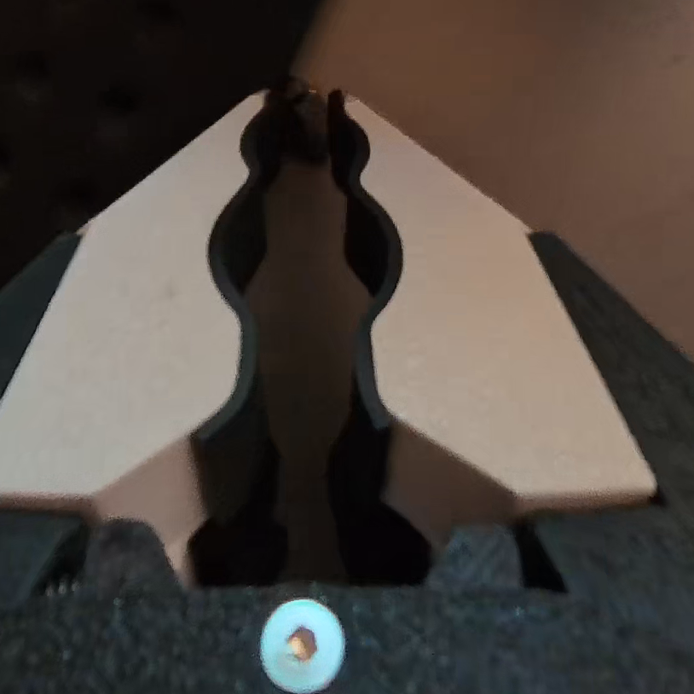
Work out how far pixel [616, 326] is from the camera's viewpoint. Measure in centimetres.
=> The depth is 8.4 centimetres.
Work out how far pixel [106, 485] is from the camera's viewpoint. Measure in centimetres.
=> The depth is 6.8 centimetres.
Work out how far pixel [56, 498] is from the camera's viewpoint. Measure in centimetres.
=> The depth is 6.8 centimetres.
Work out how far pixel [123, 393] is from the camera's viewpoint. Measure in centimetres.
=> The depth is 7.5 centimetres.
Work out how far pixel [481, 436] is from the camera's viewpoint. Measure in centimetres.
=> The depth is 7.4 centimetres.
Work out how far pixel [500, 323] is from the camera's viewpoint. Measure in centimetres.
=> The depth is 8.4 centimetres.
